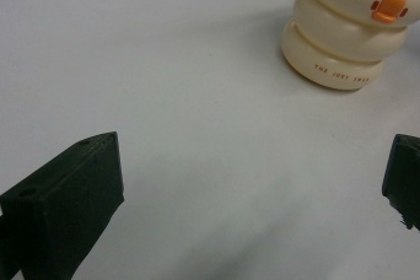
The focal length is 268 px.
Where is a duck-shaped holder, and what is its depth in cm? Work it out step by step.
Pixel: (350, 37)
Edges: (282, 37), (405, 37)
Size in pixels = 405 - 282 = 123 px
Real size ≈ 10.5 cm
Distance from the camera = focal length · real size / size in pixels = 268 · 10.5 / 123 = 22.9 cm
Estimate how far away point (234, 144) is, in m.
0.191
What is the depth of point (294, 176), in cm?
18.4
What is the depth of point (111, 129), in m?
0.179
